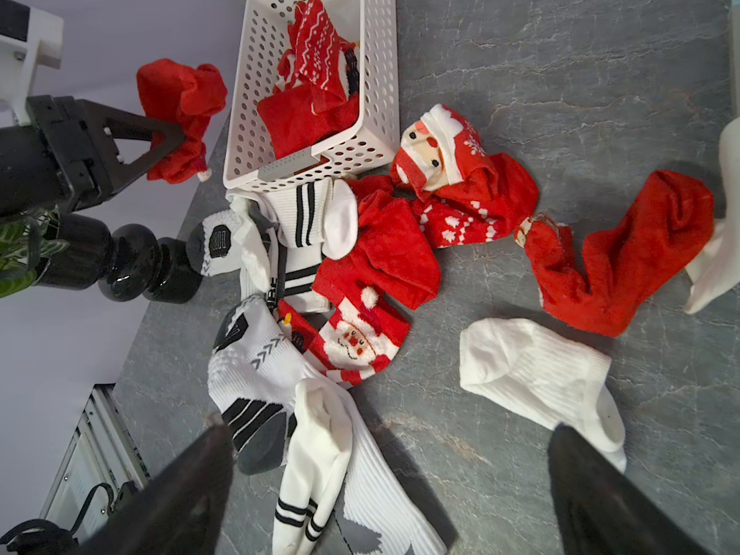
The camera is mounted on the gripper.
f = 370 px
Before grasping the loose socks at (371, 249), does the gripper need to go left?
yes
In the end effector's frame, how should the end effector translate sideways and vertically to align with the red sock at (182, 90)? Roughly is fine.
left by 17 centimetres and up by 6 centimetres
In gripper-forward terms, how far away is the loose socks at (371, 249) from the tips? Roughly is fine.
25 centimetres
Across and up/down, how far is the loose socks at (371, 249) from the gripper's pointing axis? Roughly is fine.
left by 2 centimetres and down by 8 centimetres
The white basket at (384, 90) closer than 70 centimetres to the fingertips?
yes
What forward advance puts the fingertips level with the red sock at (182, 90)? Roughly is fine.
26 centimetres
